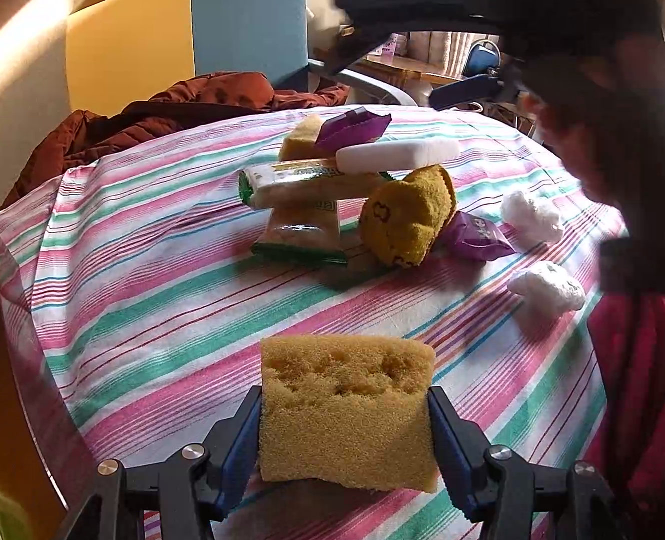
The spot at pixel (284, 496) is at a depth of 10.1 cm.
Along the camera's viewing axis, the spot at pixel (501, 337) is 17.4 cm out.
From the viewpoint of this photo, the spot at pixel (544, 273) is 17.0 cm away.
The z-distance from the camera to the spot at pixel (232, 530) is 8.7 cm.
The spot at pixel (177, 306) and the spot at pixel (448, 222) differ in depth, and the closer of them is the spot at pixel (177, 306).
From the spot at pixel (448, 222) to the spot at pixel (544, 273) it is 7.8 cm.
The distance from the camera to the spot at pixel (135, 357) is 13.8 cm.
